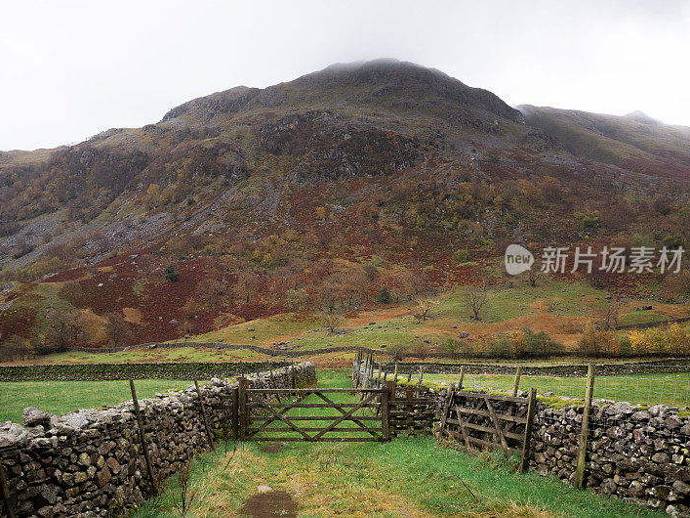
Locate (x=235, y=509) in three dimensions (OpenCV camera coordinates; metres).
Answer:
(-2.48, 5.66, 8.34)

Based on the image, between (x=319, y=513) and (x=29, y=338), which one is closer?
(x=319, y=513)

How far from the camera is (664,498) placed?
7584 mm

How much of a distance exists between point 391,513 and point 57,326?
2759 inches

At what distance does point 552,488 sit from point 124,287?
8206 cm

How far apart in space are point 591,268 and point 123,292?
94365mm

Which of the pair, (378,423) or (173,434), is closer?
(173,434)

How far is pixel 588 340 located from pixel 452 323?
64.2ft

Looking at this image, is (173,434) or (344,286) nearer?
(173,434)

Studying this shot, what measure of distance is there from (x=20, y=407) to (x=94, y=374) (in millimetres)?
28822

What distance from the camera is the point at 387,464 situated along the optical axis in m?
11.7

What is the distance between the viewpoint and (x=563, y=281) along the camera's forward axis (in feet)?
243

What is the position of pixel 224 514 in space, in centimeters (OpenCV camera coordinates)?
(-257, 546, 788)

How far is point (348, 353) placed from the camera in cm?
4897

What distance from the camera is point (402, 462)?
11.6m

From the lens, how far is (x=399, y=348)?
156ft

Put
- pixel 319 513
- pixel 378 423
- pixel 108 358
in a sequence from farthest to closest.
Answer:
pixel 108 358, pixel 378 423, pixel 319 513

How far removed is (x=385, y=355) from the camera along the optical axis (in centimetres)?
4706

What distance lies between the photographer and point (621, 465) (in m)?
8.34

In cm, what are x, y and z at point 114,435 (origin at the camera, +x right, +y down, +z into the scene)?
(-476, 365, 753)

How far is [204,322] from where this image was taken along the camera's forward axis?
65908mm

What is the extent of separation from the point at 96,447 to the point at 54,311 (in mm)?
73146

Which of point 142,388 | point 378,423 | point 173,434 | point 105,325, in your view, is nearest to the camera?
point 173,434
